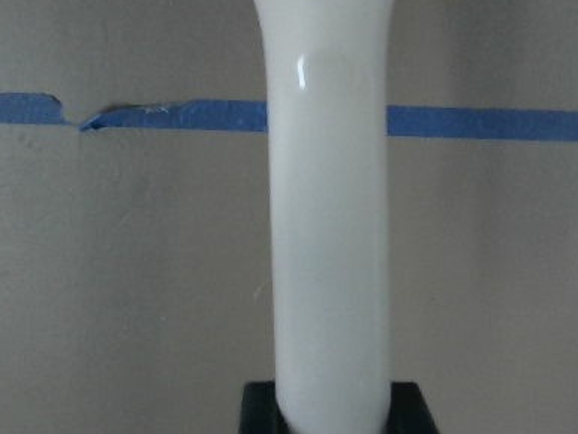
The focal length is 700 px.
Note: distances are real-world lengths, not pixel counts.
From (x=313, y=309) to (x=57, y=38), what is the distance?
11.5 centimetres

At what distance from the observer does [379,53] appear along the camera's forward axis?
13.3cm

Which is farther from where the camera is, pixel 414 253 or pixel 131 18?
pixel 414 253

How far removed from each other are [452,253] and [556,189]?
1.50 inches

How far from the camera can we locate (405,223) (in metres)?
0.22

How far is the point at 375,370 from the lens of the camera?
140 mm

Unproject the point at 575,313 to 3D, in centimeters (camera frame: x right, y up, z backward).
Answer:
(9.8, -3.3, -24.2)

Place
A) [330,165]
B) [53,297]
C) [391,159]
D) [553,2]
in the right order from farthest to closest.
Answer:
[53,297], [391,159], [553,2], [330,165]

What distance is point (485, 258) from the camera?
0.23 metres

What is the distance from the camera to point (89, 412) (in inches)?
10.37

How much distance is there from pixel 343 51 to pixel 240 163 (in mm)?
92

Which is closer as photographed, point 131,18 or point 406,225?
point 131,18

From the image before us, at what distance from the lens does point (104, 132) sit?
20.9 cm

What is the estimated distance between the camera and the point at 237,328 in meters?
0.24

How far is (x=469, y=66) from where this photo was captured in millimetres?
200

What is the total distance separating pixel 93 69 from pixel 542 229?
149 millimetres

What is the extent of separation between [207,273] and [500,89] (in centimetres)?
11.0

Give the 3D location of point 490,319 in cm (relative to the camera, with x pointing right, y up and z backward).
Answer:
(6.9, -3.5, -24.3)

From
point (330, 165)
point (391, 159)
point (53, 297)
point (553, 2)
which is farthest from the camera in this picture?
point (53, 297)

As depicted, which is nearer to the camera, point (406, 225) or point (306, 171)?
point (306, 171)

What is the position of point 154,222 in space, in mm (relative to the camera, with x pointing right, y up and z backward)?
(-43, -2, -224)

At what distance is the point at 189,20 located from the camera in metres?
0.19

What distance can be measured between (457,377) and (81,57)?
6.67 inches
